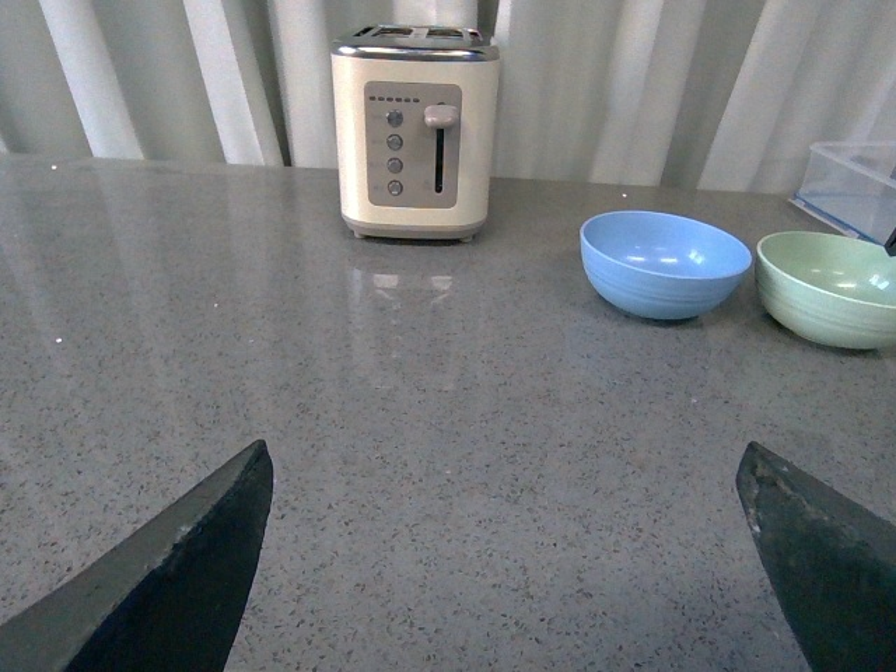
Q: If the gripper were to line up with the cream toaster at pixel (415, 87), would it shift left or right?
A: From what I can see, left.
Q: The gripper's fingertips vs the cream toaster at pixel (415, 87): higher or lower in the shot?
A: In the shot, the gripper's fingertips appear lower than the cream toaster at pixel (415, 87).
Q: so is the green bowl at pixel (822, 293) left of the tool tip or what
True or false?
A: false
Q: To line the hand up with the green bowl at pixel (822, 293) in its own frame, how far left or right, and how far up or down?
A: You'd move 0.254 m right and 0.094 m down.
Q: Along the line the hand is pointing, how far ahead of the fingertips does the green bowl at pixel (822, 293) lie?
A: 0.276 m forward.
